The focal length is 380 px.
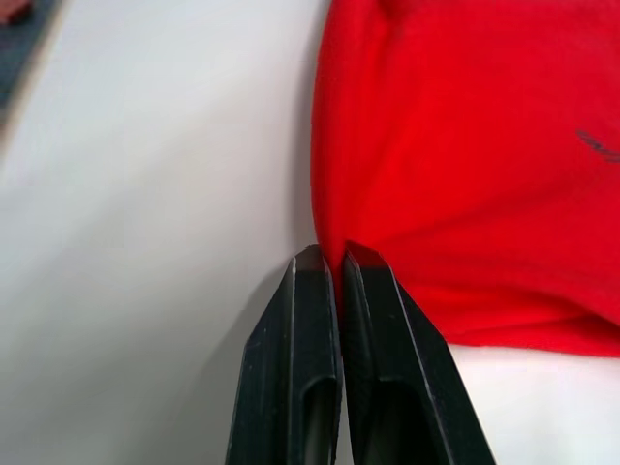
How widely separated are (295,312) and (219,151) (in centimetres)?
6.6

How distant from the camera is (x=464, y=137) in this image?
126 mm

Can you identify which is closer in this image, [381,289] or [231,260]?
[381,289]

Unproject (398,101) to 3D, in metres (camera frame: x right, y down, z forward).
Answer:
(0.030, -0.043, 0.126)

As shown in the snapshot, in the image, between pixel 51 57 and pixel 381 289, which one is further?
pixel 51 57

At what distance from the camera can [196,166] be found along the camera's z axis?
0.11 metres

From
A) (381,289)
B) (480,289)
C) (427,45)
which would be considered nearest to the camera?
(381,289)

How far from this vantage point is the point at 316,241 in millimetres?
105

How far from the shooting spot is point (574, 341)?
106mm

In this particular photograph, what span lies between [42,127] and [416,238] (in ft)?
0.36

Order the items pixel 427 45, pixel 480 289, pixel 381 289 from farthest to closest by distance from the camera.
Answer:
pixel 427 45 > pixel 480 289 > pixel 381 289

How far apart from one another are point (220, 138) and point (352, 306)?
2.77 inches

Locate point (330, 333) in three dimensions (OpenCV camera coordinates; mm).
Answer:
(3, 17, 63)

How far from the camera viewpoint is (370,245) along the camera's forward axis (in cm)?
10.1

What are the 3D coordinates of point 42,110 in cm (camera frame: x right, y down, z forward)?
(-7.8, -3.4, 10.9)

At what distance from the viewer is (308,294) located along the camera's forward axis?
6.9cm

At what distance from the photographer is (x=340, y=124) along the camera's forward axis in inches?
4.60

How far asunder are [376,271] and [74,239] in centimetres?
7.7

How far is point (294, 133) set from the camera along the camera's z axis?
120 millimetres

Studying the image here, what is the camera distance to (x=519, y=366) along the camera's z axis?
0.346 feet

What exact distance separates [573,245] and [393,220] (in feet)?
0.18

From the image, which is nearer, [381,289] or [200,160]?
[381,289]
